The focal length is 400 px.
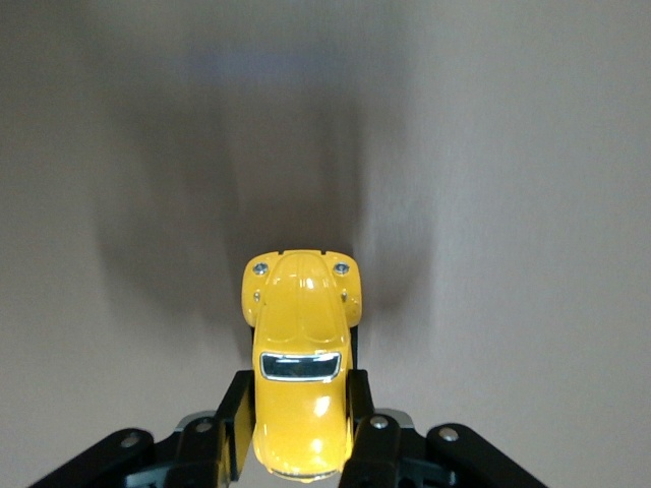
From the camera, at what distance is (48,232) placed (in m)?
0.158

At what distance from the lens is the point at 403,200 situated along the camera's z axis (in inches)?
6.14

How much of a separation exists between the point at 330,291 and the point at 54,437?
0.505 feet

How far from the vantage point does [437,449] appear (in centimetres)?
10.4

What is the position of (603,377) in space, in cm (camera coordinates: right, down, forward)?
(12.4, 6.0, 17.6)

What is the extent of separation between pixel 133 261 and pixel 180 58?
3.22 inches

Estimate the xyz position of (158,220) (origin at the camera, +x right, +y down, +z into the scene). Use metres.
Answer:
(-0.068, -0.010, 0.157)

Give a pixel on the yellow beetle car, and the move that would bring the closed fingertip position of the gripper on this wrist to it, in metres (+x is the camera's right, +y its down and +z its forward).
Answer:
[298, 360], offset (0.001, -0.021, -0.032)

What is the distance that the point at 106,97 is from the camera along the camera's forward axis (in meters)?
0.146

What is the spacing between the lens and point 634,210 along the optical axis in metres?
0.157

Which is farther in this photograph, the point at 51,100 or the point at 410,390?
the point at 410,390

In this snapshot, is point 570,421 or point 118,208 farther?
point 570,421

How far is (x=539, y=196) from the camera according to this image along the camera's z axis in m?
0.156

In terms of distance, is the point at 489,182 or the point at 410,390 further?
the point at 410,390

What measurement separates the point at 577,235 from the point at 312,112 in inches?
4.63

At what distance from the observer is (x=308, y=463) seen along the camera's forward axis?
13.2cm

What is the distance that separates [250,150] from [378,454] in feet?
0.368

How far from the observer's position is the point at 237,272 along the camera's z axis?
6.47 inches
